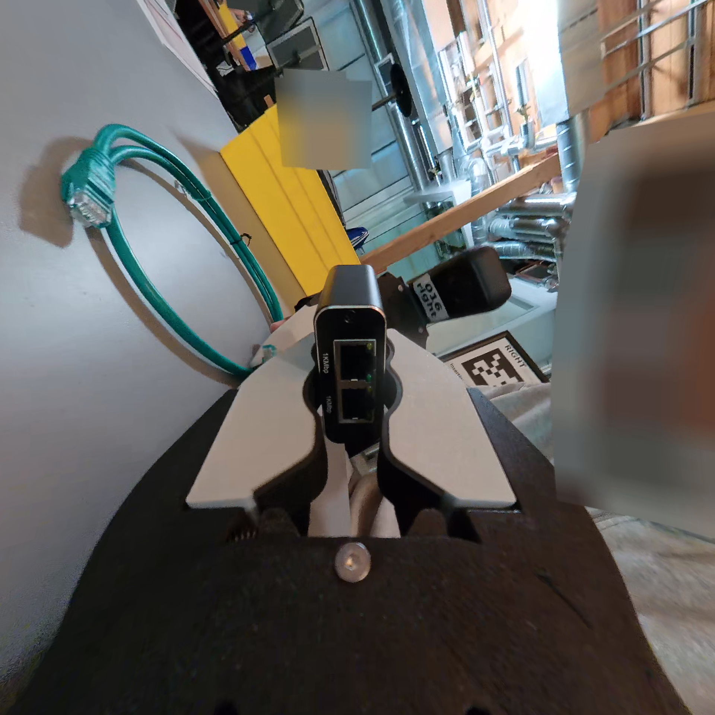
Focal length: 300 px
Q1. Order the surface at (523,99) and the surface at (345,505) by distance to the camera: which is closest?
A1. surface at (345,505)

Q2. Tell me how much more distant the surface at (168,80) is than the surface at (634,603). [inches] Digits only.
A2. 3.4

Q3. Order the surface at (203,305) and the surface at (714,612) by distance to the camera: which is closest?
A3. surface at (203,305)

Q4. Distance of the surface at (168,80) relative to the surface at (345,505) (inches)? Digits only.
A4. 18.6

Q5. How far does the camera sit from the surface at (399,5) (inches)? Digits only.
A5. 152.5

